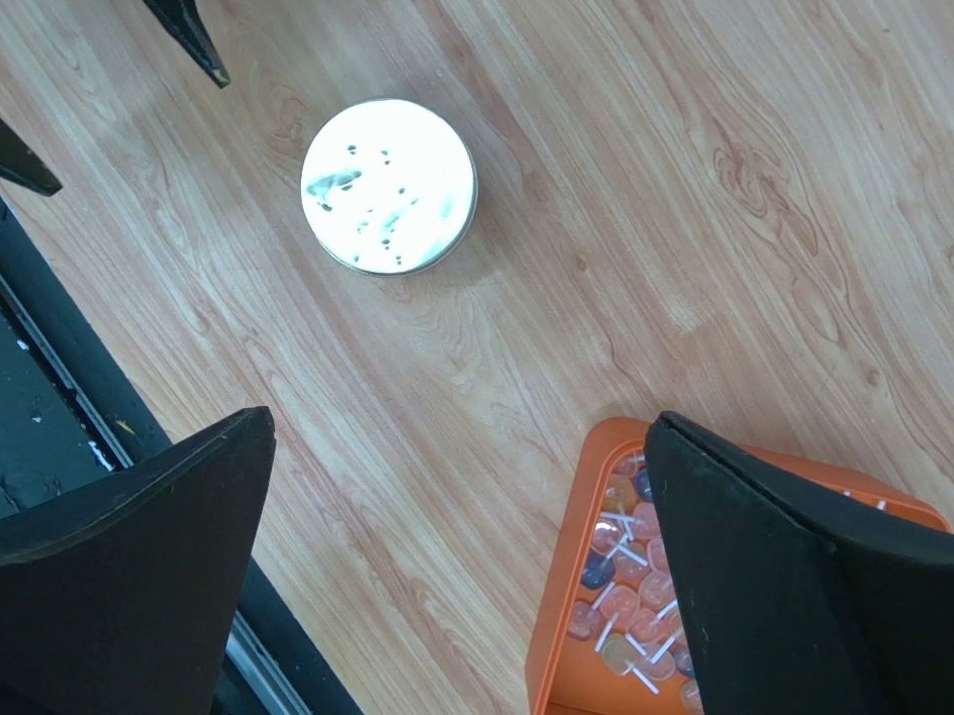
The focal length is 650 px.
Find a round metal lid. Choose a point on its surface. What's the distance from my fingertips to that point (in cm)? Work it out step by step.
Where the fingertips would meet: at (454, 424), depth ≈ 14.9 cm
Round metal lid: at (387, 178), depth ≈ 28.6 cm
Forward = object depth - fingertip depth = 28.6 - 14.9 = 13.7 cm
Right of the fingertips ≈ -3.0 cm
Down from the fingertips ≈ -9.2 cm
Total distance = √(forward² + right² + down²) = √(13.7² + (-3.0)² + (-9.2)²) = 16.8 cm
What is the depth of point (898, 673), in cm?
6.3
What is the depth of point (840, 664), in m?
0.072
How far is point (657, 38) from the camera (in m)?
0.359
